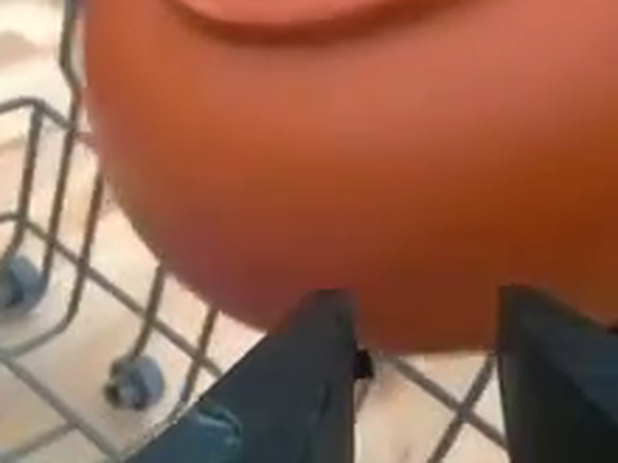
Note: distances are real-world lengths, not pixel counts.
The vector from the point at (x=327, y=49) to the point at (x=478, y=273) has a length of 3.8 centimetres.
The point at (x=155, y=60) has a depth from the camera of 15.0 centimetres.
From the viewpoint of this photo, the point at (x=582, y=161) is 10.7 centimetres away.
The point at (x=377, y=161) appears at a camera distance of 11.9 centimetres.
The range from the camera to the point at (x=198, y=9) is 14.1 centimetres.
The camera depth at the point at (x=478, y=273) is 11.7 centimetres.
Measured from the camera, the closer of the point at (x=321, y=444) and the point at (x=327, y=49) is the point at (x=321, y=444).
